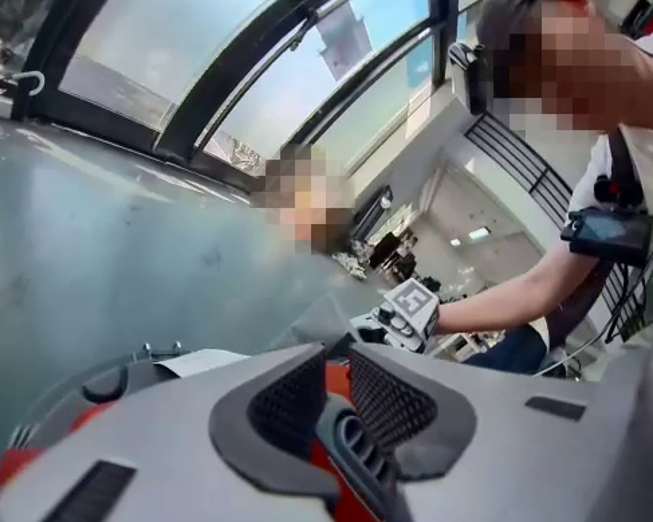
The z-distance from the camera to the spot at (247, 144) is 47 in.
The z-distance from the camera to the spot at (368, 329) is 13 in.
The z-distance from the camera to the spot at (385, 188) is 103 in.
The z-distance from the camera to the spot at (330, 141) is 69 in.
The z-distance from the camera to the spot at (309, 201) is 69 in.
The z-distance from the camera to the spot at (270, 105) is 42 in.
